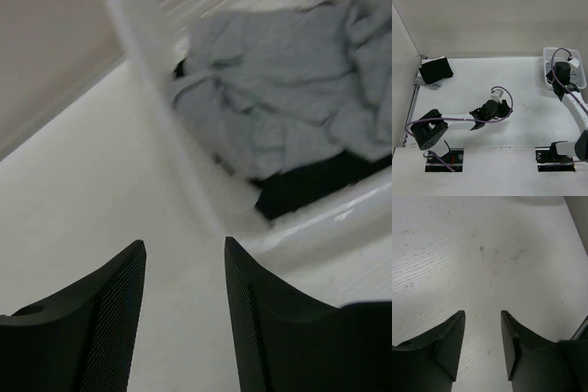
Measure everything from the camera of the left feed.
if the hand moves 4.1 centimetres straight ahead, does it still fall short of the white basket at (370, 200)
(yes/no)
Yes

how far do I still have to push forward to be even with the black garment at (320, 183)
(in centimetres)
Around 13.3 centimetres

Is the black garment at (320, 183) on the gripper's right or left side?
Right

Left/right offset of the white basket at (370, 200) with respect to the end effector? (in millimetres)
Right: 129 millimetres

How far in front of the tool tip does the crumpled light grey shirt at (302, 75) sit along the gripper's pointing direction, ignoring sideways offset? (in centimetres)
Around 23.6 centimetres

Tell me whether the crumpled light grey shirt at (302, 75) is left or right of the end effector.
Right

